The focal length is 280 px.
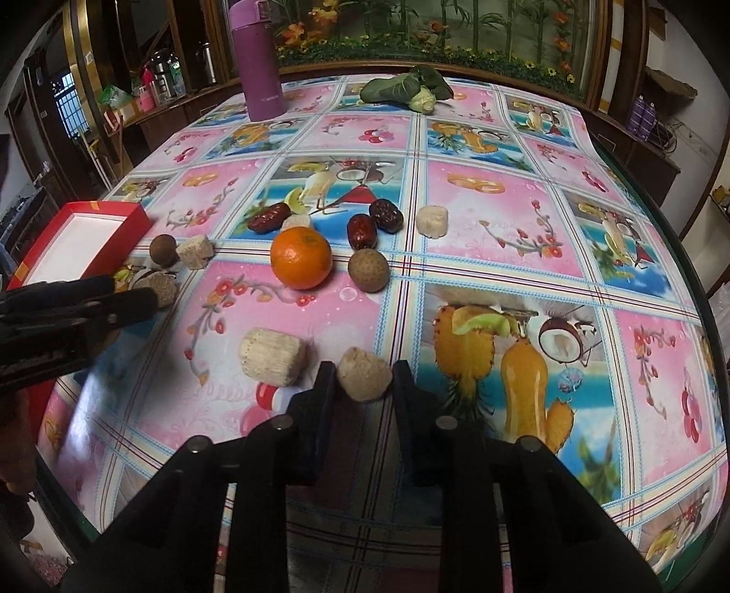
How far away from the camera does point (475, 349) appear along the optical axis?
13.2 centimetres

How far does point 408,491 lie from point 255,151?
0.347 m

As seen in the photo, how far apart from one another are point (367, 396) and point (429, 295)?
6.7 centimetres

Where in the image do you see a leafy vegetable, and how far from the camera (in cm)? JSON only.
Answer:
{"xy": [405, 89], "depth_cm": 31.7}

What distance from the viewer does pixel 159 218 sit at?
8.81 inches

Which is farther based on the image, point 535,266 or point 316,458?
point 535,266

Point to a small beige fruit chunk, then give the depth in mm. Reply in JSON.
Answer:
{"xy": [365, 373], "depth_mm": 115}

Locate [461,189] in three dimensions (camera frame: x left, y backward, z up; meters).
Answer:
(-0.084, -0.211, 0.093)

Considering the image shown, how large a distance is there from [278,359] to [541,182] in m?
0.284

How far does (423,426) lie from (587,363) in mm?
117

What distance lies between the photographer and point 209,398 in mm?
121

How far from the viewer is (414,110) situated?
0.340m

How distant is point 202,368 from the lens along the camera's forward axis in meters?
0.131

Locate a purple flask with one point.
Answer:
[256,62]

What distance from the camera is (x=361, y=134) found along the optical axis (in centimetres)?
28.6

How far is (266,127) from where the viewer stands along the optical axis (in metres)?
0.339

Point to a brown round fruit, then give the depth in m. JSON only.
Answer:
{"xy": [368, 270], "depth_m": 0.143}

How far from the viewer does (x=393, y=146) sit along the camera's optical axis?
26.2cm

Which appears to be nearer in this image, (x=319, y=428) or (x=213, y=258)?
(x=319, y=428)

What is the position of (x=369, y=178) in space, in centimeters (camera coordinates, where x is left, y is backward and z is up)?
(-0.7, -22.4, 10.4)
